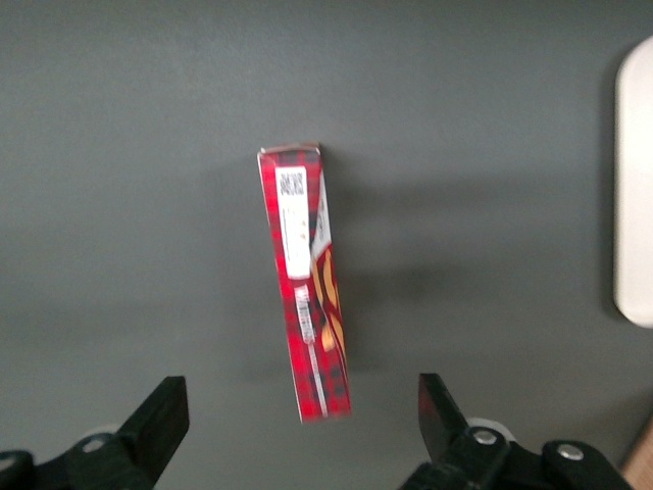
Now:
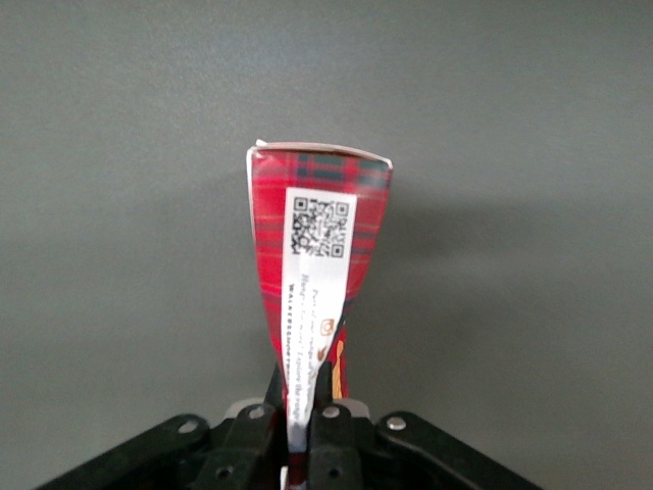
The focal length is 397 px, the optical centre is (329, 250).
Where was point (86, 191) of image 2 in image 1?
[168, 165]
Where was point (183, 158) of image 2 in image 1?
[231, 142]
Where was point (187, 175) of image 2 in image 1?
[233, 152]
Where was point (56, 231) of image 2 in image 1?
[149, 192]
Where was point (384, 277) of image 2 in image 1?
[363, 216]
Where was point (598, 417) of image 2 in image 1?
[508, 307]
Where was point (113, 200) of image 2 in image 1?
[186, 170]
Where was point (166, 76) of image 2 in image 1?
[219, 88]
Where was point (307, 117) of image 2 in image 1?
[311, 113]
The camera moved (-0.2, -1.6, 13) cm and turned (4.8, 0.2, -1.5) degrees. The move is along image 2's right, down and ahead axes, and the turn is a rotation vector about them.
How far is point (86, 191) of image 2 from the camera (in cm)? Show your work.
Same point in image 1: (168, 165)
Lens distortion: small
With the camera's turn undone = (168, 165) rotated by (-4.8, -0.2, 1.5) degrees = (171, 195)
Shift in x = 171 − 86 = 85 px
Pixels from centre = 171 − 329 = -158 px
Depth = (focal length × move right − pixels from centre × move ahead) ÷ shift = (397 × (-0.2) − (-158) × 13) ÷ 85 = (-79.4 − (-2054)) ÷ 85 = 1974.6 ÷ 85 = 23.2 cm
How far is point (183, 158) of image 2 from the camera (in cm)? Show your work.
Same point in image 1: (231, 142)
Lens distortion: small
With the camera's turn undone = (231, 142) rotated by (-4.8, -0.2, 1.5) degrees = (234, 174)
Shift in x = 234 − 183 = 51 px
Pixels from centre = 234 − 329 = -95 px
Depth = (focal length × move right − pixels from centre × move ahead) ÷ shift = (397 × (-0.2) − (-95) × 13) ÷ 51 = (-79.4 − (-1235)) ÷ 51 = 1155.6 ÷ 51 = 22.7 cm
